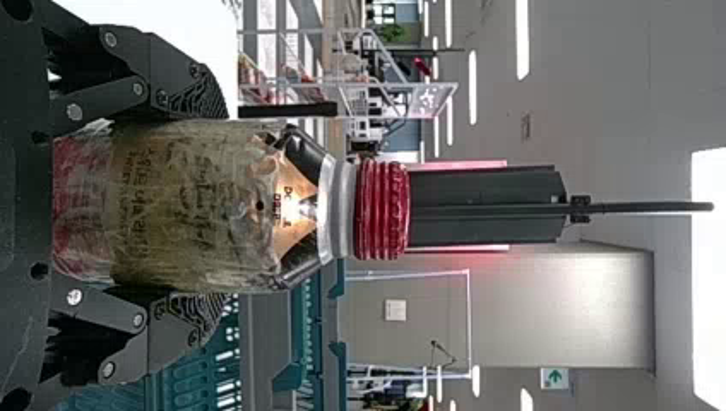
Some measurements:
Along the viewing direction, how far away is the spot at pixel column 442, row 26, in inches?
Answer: around 250 in
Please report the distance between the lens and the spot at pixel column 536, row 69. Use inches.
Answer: around 156 in
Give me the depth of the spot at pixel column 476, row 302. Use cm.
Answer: around 231 cm
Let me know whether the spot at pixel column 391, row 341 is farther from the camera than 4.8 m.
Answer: no
